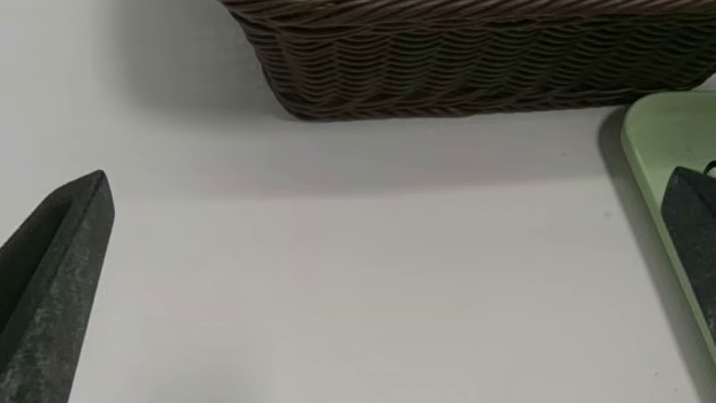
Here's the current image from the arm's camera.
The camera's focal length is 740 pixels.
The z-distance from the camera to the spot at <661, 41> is 343 millimeters.
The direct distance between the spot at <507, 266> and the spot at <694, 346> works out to 83 millimeters.
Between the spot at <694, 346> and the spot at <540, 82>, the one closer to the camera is the spot at <694, 346>.
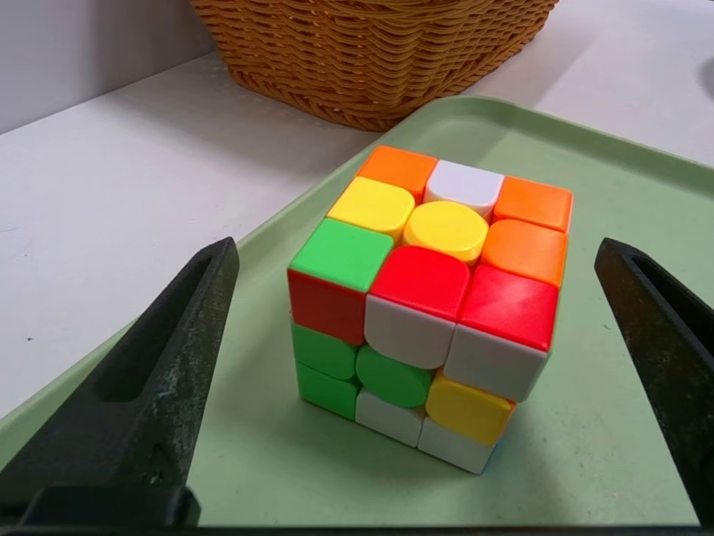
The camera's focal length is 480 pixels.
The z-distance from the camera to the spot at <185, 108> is 279 millimeters.
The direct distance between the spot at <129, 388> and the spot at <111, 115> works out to 239 millimeters.
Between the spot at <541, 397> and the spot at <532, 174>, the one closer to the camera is the spot at <541, 397>.
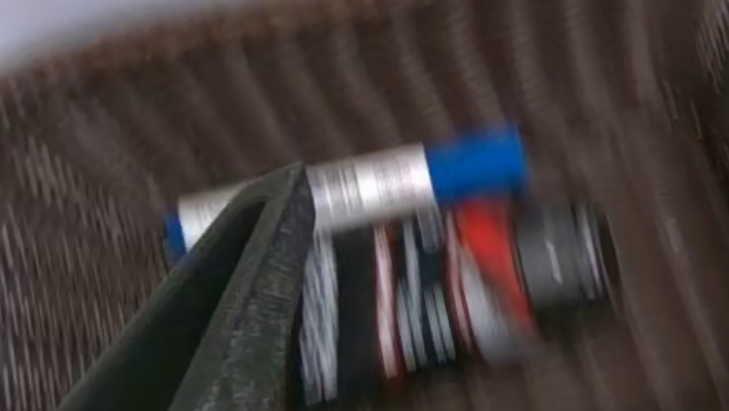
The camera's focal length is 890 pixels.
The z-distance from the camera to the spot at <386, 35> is 320 millimeters.
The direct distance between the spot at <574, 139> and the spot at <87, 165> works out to 186 millimeters.
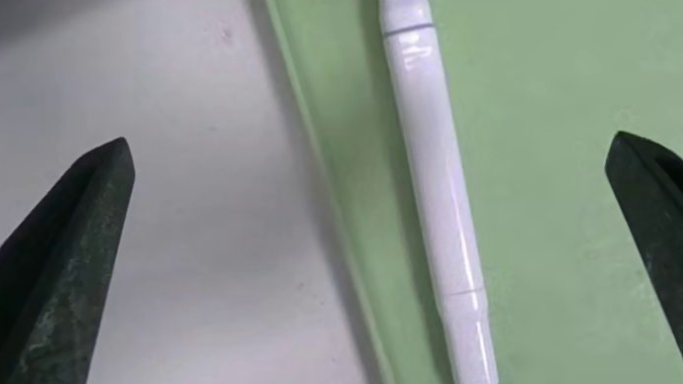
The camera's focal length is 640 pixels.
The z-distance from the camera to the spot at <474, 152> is 207 millimeters.
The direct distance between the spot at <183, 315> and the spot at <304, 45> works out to 98 millimeters.
